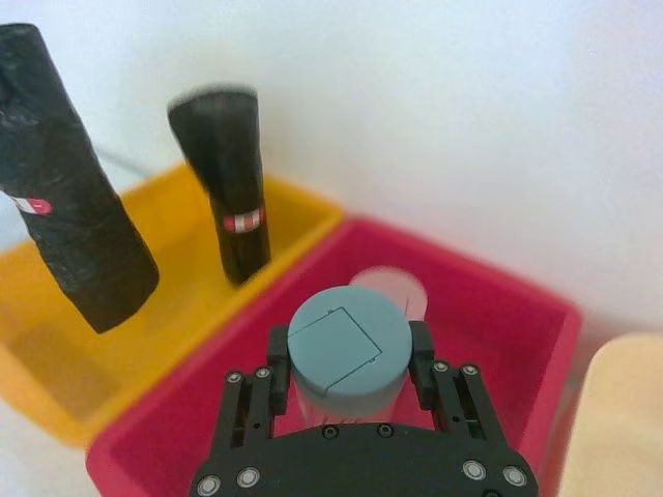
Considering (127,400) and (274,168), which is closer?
(127,400)

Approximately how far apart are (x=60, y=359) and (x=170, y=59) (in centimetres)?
27.3

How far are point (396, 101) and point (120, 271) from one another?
0.666ft

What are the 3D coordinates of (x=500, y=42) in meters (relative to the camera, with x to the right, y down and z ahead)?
(0.091, -0.112, 0.219)

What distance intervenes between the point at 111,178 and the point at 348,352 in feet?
1.496

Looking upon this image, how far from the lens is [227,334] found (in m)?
0.242

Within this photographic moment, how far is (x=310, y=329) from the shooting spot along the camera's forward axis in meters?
0.156

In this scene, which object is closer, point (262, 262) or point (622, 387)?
point (622, 387)

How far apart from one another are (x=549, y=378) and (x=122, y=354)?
0.969 ft

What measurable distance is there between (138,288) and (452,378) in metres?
0.196

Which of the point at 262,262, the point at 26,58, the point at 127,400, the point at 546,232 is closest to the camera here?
the point at 26,58

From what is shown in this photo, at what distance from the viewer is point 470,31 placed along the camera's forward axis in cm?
22.4

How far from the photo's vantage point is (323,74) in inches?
11.43

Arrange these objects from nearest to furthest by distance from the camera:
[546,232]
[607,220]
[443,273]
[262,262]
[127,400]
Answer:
[127,400] < [607,220] < [546,232] < [443,273] < [262,262]

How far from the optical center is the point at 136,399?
20.8cm

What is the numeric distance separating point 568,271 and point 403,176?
0.127 m

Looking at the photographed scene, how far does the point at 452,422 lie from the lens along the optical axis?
0.119 meters

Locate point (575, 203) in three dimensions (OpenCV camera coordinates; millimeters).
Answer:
(143, -27, 239)

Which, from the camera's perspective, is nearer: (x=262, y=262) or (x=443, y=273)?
(x=443, y=273)

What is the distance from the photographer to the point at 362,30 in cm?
25.8

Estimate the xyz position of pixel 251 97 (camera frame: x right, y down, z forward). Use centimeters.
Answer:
(-5.6, -10.3, 27.6)

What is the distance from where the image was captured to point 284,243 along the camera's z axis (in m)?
0.388

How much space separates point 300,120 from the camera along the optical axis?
1.067ft
